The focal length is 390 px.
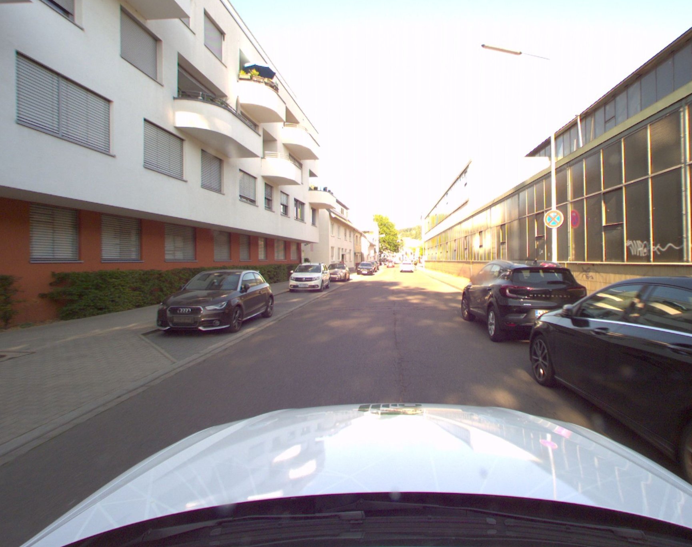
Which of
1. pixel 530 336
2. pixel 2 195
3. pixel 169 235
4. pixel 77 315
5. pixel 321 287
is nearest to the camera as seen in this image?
pixel 530 336

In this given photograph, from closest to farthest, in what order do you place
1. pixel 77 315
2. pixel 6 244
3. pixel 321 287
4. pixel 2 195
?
pixel 2 195
pixel 6 244
pixel 77 315
pixel 321 287

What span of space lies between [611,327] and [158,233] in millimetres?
16137

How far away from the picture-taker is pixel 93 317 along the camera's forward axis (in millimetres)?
11976

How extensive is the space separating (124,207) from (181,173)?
351 centimetres

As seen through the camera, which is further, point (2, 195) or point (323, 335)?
point (2, 195)

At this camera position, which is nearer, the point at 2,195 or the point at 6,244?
the point at 2,195

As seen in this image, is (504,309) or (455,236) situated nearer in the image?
(504,309)

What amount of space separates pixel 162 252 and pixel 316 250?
25356mm

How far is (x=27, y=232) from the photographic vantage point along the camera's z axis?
35.7ft

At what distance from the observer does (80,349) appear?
776cm

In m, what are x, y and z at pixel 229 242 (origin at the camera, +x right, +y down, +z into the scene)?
(-6.33, -1.73, 22.08)

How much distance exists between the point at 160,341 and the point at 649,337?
8.48 meters

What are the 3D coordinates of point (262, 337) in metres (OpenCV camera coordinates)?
(-1.74, 1.34, 8.63)

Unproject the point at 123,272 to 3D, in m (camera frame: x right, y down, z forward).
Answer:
(-6.93, -0.06, 13.04)

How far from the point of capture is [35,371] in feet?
20.7

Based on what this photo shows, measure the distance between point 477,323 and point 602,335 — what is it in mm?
6094

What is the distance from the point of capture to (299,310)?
43.9 ft

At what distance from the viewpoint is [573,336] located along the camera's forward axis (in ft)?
12.6

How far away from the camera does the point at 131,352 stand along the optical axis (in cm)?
742

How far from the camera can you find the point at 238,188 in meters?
19.5

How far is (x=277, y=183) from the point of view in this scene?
79.7 ft

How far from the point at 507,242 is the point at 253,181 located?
1385 centimetres
